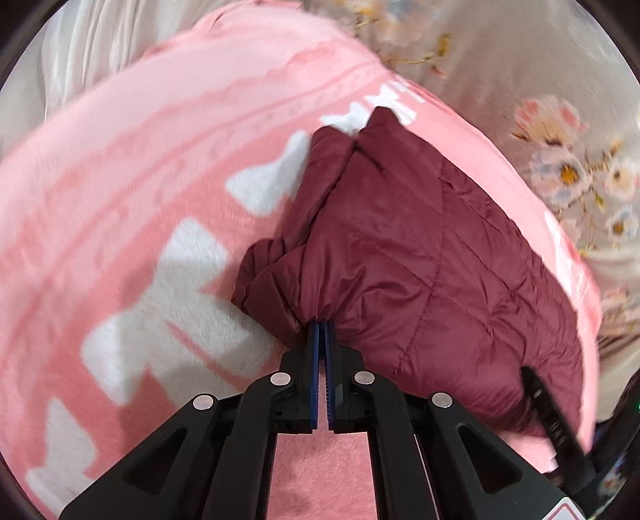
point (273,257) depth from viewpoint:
130 mm
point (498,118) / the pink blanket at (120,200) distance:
710 mm
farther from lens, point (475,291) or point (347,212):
Point (475,291)
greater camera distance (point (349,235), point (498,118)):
Point (498,118)
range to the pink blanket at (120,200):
124 mm
